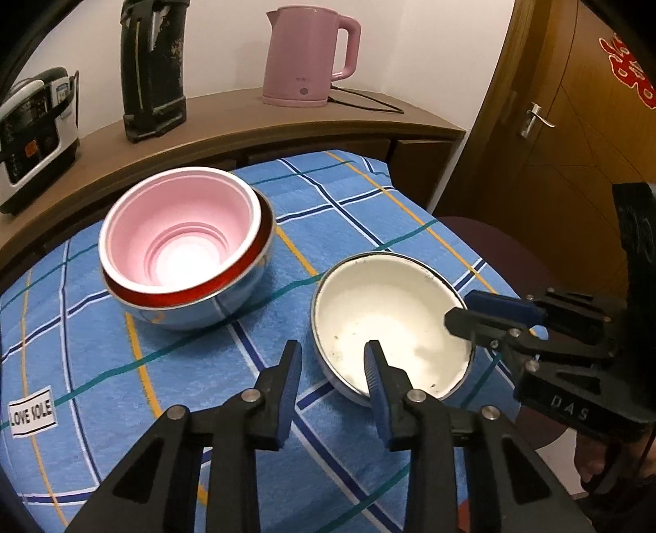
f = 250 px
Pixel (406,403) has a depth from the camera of 0.07 metres.
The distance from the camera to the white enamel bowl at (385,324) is 0.19 metres.
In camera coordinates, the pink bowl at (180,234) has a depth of 0.19 metres.
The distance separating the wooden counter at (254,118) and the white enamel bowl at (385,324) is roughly 0.37 metres.
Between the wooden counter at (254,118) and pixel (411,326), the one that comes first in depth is pixel (411,326).
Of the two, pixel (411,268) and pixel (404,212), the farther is pixel (404,212).
